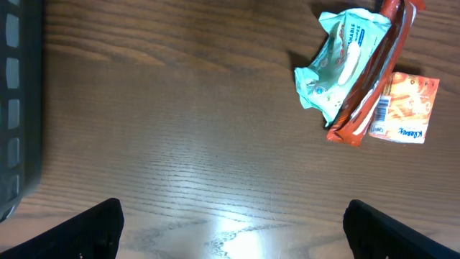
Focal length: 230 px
[INFO] the packet @ (405, 106) left/right from fingers: 18.8 cm right
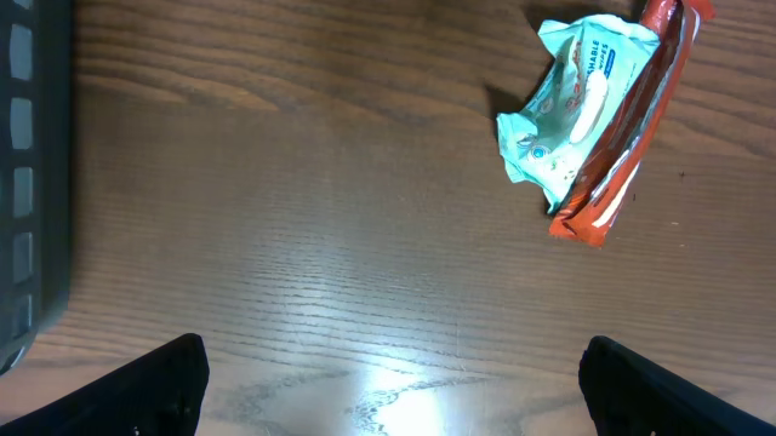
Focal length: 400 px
[INFO] the packet @ (602, 47) left/right from fingers: 12.3 cm right
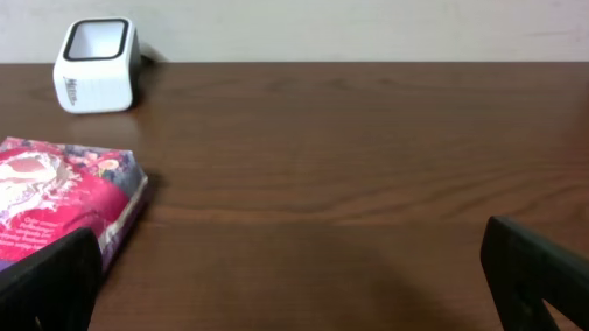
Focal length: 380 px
[INFO] the packet @ (44, 189) left/right from fingers: 16.6 cm left
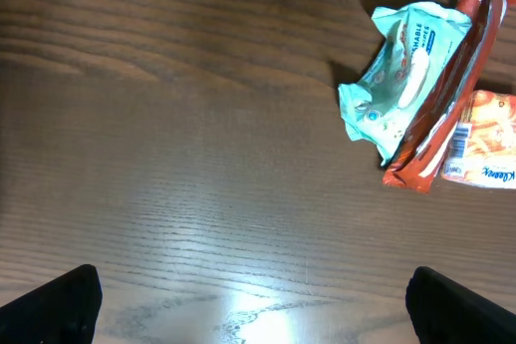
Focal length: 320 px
[INFO] the packet @ (491, 136) left/right from fingers: 18.8 cm right
